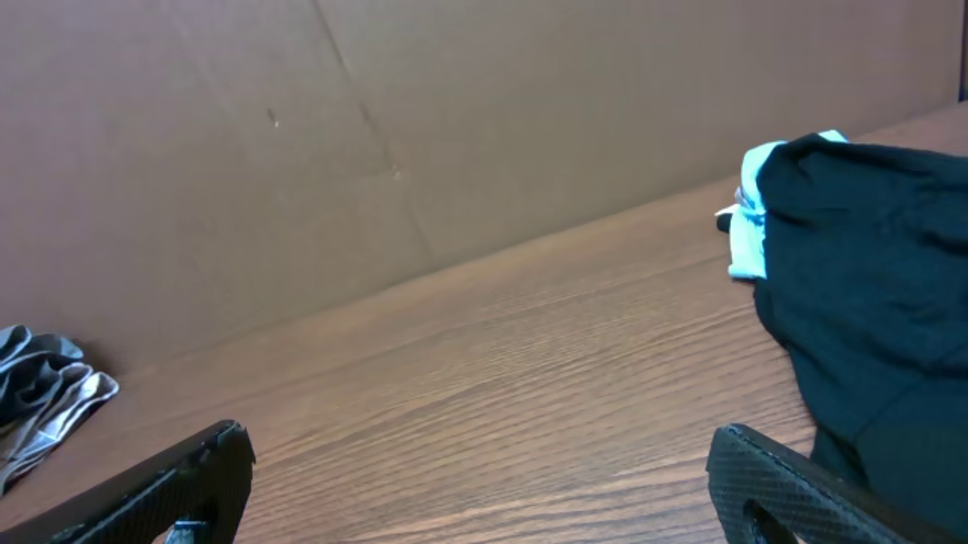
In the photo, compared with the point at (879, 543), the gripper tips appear higher.
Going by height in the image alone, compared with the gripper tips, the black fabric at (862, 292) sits higher.
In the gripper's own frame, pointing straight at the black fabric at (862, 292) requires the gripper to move down.
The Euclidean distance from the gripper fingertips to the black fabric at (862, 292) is 32.8 cm.
